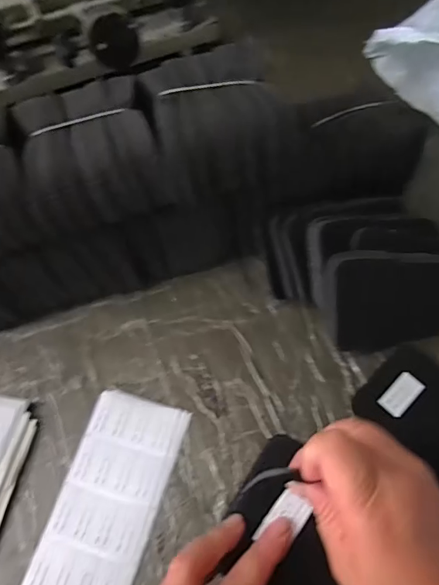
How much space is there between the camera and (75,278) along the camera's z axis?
0.47 meters

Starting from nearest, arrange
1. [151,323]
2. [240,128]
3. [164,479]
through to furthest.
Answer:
[240,128]
[164,479]
[151,323]

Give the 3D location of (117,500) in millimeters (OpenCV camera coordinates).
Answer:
(-89, 183, 398)

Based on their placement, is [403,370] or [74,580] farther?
[403,370]

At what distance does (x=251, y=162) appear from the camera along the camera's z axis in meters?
0.38

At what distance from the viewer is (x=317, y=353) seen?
1.454 feet

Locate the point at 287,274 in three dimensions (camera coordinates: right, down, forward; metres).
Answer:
(0.070, -0.019, 0.445)

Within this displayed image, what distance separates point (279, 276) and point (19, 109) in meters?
0.29

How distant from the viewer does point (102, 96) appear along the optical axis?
1.310ft

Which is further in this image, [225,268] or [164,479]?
[225,268]

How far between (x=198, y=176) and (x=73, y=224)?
0.12 metres

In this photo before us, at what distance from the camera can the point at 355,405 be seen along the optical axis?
40.9 cm

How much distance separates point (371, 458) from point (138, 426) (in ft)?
0.84

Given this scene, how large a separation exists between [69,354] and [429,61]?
24.05 inches

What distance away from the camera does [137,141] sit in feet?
1.20

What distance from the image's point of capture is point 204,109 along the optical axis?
37.7 centimetres

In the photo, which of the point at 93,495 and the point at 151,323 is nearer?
the point at 93,495

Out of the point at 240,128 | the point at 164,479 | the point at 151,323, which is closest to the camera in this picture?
the point at 240,128

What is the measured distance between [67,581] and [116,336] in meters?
0.22

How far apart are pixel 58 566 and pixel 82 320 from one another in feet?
0.74

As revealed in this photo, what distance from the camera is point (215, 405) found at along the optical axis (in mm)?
431

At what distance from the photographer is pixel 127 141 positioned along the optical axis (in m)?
0.37

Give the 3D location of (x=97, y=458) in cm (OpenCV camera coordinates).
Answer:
(-11.3, 15.4, 41.7)
